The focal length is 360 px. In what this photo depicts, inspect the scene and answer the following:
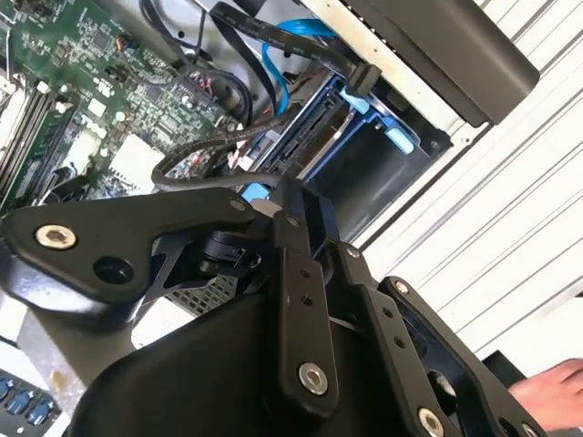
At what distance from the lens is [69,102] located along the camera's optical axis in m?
0.338

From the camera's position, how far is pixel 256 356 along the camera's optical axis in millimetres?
72

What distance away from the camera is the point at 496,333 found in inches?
16.29

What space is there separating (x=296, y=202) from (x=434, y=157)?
0.307ft

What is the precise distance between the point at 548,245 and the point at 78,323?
1.388 feet

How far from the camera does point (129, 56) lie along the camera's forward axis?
0.320 meters

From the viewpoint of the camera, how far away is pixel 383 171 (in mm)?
242

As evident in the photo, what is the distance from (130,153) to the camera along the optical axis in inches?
13.72

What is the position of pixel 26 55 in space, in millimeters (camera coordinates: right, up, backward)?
(-240, 148, -326)

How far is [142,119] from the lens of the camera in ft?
1.116

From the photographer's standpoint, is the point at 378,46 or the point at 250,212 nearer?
the point at 250,212

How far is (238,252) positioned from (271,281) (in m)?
0.022

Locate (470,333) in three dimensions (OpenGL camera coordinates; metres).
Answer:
(0.210, -0.136, -0.417)

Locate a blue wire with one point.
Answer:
(272, 69)

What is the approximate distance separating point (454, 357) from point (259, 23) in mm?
141

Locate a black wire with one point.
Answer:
(314, 54)

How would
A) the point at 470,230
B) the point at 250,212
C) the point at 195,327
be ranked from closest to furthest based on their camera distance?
the point at 195,327 < the point at 250,212 < the point at 470,230

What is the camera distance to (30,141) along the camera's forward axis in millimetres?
343

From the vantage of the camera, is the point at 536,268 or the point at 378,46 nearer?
the point at 378,46
